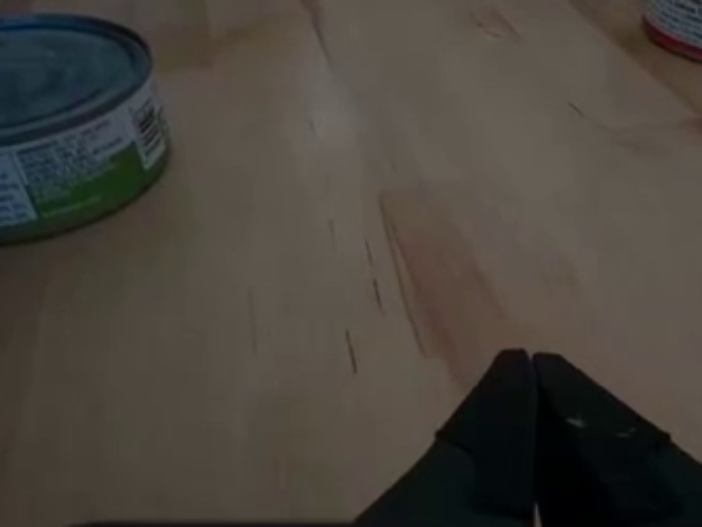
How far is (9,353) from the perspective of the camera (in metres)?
0.176

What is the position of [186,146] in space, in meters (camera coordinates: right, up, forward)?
(-0.054, 0.040, 0.245)

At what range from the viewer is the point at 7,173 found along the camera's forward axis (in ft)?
0.638

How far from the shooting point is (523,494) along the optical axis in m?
0.060

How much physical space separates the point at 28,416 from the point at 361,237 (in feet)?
0.301

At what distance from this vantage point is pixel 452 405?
0.500ft

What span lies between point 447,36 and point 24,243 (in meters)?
0.196

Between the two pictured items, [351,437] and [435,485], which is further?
[351,437]

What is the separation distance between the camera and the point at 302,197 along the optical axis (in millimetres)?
219

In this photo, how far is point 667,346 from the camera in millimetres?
160

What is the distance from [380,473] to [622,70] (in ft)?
0.718

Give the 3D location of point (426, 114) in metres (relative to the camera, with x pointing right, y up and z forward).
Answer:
(0.029, 0.056, 0.257)

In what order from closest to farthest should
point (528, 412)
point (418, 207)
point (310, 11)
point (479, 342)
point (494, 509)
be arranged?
1. point (494, 509)
2. point (528, 412)
3. point (479, 342)
4. point (418, 207)
5. point (310, 11)

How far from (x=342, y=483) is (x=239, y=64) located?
20.5 cm

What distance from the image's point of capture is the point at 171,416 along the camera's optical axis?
15.7 cm

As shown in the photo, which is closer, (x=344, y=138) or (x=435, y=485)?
(x=435, y=485)

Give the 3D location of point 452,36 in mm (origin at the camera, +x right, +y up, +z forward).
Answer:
(47, 105, 312)

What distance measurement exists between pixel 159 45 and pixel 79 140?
129mm

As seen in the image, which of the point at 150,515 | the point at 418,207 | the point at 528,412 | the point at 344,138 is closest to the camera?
the point at 528,412

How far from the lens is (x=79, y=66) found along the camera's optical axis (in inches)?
8.86

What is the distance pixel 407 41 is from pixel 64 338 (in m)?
0.200

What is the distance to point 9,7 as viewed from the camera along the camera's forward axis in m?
0.350
